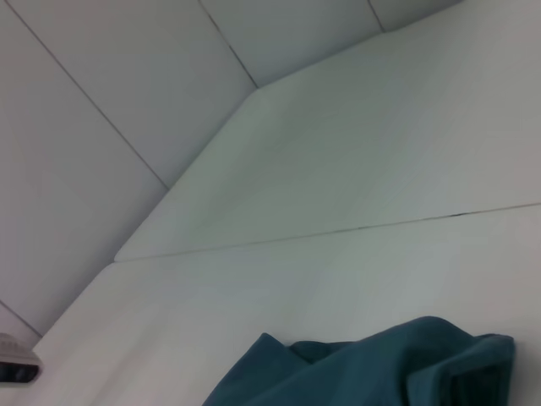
Prompt: Which one is closer up, the surface at (407,26) or the surface at (435,52)?
A: the surface at (407,26)
B: the surface at (435,52)
Response: B

Prompt: How far from the surface at (204,42) is the surface at (445,238)?
A: 36.6 in
B: 53.6 in
Response: A

Prompt: camera to the surface at (160,213) distance pls
A: 71.5 in
B: 40.6 in
Response: B

Prompt: Of the surface at (525,351) and the surface at (180,354), which sits deeper in the scene?
A: the surface at (525,351)
B: the surface at (180,354)
Response: B

Prompt: I need to know: is the surface at (204,42) over 30 in from the camera?
A: Yes
B: No
Response: A

